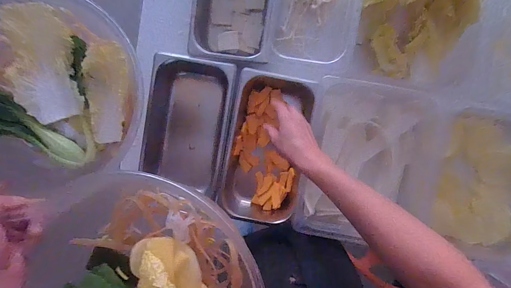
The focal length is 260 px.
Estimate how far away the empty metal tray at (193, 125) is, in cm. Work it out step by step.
Edge pixels: (197, 59), (176, 181)
True size ≈ 28.7 cm
Size in the image = sqrt((197 - 176)^2 + (181 - 59)^2) = 124 px
Depth = focal length * true size / size in the image = 260 * 28.7 / 124 = 60.2 cm
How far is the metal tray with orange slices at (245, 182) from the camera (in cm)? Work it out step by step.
Edge pixels: (279, 75), (252, 221)
True size ≈ 33.5 cm
Size in the image = sqrt((279 - 252)^2 + (221 - 75)^2) = 148 px
Depth = focal length * true size / size in the image = 260 * 33.5 / 148 = 58.9 cm
